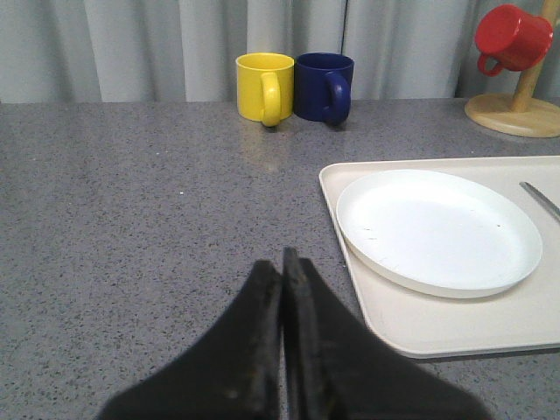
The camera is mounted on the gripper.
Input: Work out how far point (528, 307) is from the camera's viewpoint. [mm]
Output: 345 millimetres from the camera.
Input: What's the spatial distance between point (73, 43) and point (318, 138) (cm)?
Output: That's roughly 40.6 centimetres.
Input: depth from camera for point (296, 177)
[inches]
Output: Maybe 20.1 inches.
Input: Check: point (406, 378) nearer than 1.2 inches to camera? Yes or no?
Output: No
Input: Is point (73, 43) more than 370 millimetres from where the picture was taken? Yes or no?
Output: Yes
